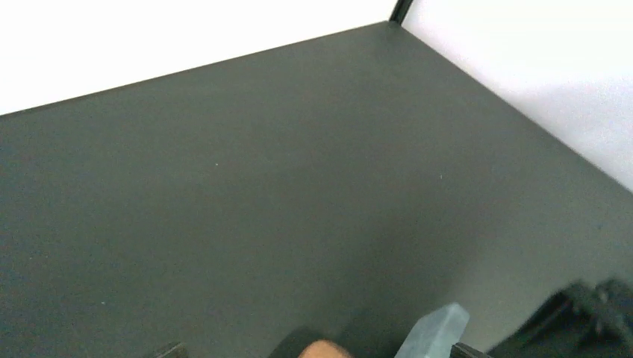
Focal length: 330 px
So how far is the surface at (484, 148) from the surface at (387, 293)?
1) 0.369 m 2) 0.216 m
1) 0.369 m
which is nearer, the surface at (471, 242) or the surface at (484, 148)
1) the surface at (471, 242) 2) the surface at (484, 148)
1) the surface at (471, 242)
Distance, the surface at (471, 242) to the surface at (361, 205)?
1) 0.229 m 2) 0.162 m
2) 0.162 m
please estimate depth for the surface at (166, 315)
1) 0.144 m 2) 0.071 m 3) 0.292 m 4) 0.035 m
3) 0.292 m
